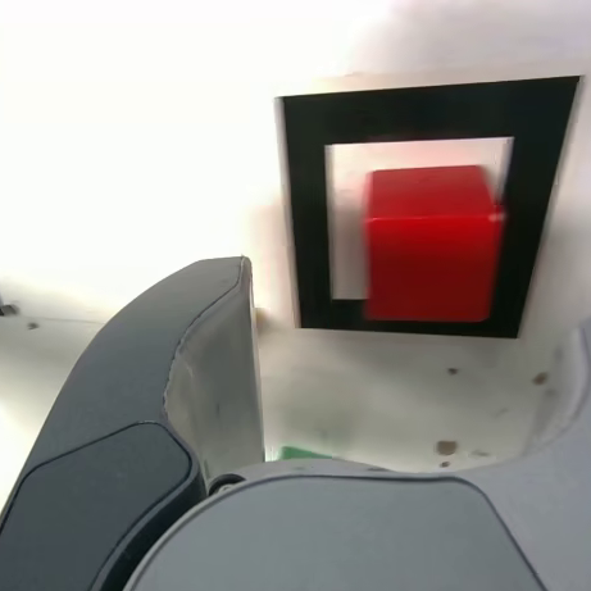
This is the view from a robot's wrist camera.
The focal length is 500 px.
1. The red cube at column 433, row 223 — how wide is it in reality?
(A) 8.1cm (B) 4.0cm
(B)
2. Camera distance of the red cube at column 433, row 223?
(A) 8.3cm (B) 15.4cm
(B)
